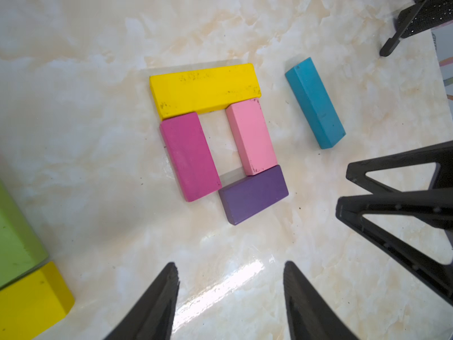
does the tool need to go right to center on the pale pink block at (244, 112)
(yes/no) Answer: yes
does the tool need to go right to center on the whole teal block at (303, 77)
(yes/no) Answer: yes
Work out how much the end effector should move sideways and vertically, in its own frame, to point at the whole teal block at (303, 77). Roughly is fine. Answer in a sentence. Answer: In the gripper's frame, pointing the fingers straight at the whole teal block at (303, 77) calls for a shift of 3 inches right and 3 inches up.
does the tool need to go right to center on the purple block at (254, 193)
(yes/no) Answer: yes
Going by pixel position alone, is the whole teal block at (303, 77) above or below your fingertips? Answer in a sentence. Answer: The whole teal block at (303, 77) appears above the fingertips in the frame.
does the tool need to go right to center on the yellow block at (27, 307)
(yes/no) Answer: no
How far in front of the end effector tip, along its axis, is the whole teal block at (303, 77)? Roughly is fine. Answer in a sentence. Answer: The whole teal block at (303, 77) lies ahead of the gripper tips, along the gripper axis, by 6 inches.
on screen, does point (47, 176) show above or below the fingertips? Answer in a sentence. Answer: In the frame, point (47, 176) is above the fingertips.
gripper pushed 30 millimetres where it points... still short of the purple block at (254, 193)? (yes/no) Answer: yes
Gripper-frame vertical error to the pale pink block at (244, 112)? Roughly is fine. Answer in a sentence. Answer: The gripper's vertical error to the pale pink block at (244, 112), expressed in its own frame, is 2 inches up.
